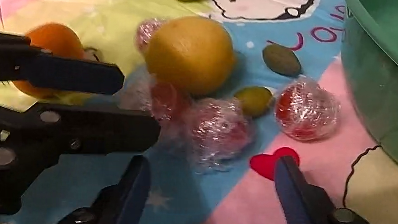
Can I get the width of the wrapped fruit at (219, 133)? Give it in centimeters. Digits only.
3.3
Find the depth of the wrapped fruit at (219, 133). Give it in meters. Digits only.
0.137
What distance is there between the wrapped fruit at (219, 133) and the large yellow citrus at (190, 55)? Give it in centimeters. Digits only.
5.1
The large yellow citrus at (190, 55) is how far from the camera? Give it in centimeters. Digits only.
16.3
